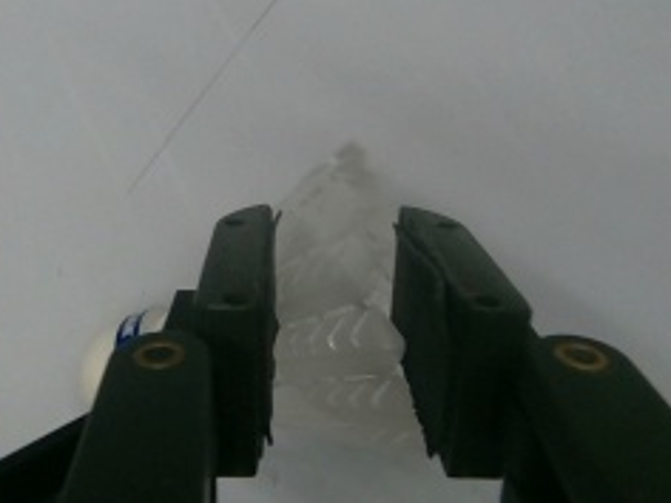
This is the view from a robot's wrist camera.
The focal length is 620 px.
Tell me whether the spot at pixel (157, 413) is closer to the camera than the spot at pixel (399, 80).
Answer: yes
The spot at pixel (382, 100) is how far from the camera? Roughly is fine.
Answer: 7 in
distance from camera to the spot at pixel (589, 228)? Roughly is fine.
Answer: 6 in
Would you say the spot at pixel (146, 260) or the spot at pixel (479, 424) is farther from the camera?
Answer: the spot at pixel (146, 260)
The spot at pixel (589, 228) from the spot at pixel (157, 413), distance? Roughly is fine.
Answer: 5 in
